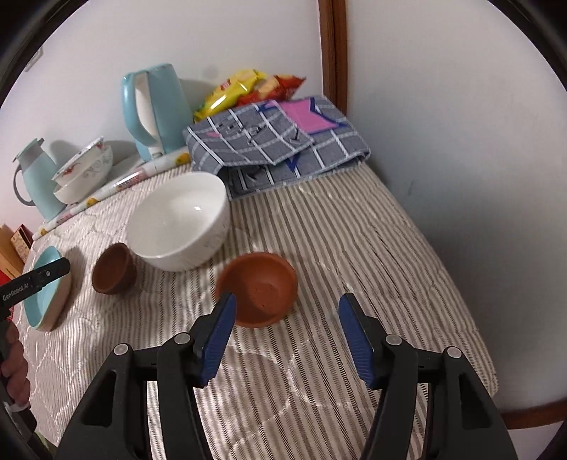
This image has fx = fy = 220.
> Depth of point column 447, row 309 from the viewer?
174mm.
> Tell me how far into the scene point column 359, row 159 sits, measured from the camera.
301mm.
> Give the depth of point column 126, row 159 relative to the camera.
444mm.
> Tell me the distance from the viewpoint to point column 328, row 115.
321mm.
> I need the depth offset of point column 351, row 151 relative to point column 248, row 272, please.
88mm.
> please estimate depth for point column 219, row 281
184mm.
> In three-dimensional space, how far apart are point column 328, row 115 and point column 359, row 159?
99mm.
